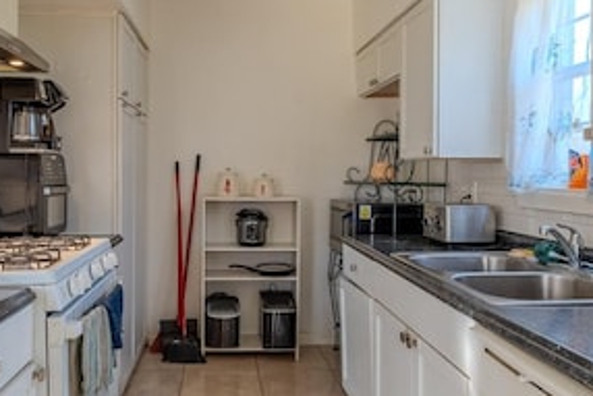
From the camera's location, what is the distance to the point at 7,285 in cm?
159

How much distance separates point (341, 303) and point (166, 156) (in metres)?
1.65

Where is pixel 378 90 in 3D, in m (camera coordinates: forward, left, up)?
(3.68, -0.50, 0.68)

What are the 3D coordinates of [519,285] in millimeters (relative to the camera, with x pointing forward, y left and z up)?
(2213, -800, -311)

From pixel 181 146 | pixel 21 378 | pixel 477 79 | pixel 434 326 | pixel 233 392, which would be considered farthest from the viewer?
pixel 181 146

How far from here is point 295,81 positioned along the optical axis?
13.5ft

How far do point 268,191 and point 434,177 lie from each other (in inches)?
42.7

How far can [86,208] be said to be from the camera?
9.68 ft

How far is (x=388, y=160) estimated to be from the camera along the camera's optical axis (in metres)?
4.03

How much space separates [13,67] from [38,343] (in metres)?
1.18

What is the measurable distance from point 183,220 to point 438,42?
217 cm

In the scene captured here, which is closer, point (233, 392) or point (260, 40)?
point (233, 392)

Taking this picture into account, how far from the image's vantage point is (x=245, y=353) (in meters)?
3.89

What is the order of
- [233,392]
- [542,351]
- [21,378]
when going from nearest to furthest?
[542,351] < [21,378] < [233,392]

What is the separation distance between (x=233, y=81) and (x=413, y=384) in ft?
8.56

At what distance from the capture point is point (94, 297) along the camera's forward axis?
2009mm

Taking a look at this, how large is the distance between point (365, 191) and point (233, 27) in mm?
1458

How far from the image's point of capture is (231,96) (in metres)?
4.06

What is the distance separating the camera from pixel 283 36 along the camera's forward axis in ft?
13.4

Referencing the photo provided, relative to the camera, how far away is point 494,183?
2.97 m

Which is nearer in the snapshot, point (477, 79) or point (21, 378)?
point (21, 378)

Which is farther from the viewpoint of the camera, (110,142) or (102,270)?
(110,142)

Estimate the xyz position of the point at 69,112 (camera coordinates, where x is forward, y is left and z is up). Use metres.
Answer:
(2.93, 1.17, 0.44)
